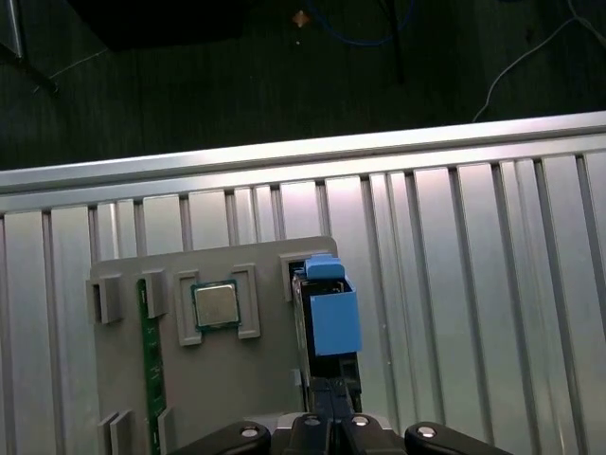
If one arm comes in from the left edge of the photo and another from the right, which arm is nearer to the green circuit strip at x=150, y=332, right or left? Left
If the green circuit strip at x=150, y=332 is the target, which direction of camera turn would worsen the aim, left or right? Right
